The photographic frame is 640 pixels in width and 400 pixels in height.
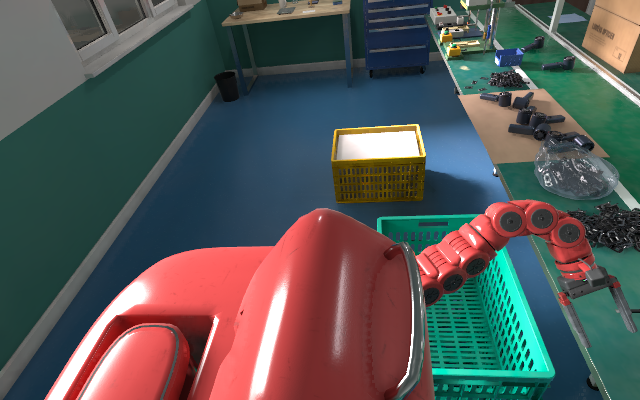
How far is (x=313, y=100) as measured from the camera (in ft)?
13.092

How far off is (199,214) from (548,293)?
7.319 feet

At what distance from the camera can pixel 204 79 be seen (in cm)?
414.4

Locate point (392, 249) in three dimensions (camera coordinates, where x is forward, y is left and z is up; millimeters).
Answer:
(265, -52, -35)

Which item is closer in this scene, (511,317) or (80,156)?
(511,317)

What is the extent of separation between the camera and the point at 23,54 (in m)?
1.980

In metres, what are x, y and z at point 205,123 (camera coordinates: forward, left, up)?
(3.868, 1.190, 0.795)

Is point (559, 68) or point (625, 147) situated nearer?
point (625, 147)

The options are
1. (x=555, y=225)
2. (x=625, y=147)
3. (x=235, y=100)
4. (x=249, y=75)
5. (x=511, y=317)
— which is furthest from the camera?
(x=249, y=75)

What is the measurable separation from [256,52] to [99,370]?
15.243ft

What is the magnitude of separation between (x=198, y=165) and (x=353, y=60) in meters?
2.399

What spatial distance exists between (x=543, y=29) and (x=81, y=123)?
323.5 centimetres

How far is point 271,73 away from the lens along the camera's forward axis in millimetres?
4721

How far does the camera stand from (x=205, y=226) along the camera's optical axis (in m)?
2.603

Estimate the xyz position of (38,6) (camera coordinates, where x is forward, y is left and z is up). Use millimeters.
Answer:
(2080, 1574, 1082)

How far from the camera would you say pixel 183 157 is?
338.0 cm

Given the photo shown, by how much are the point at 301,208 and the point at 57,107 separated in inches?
62.88

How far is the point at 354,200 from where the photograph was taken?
2.594 meters

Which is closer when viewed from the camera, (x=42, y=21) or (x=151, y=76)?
(x=42, y=21)

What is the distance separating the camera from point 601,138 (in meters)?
1.596

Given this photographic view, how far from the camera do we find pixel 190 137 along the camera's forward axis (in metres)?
3.666

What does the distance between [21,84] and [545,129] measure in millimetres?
2584

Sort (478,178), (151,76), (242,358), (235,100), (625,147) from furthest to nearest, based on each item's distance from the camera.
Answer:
1. (235,100)
2. (151,76)
3. (478,178)
4. (625,147)
5. (242,358)
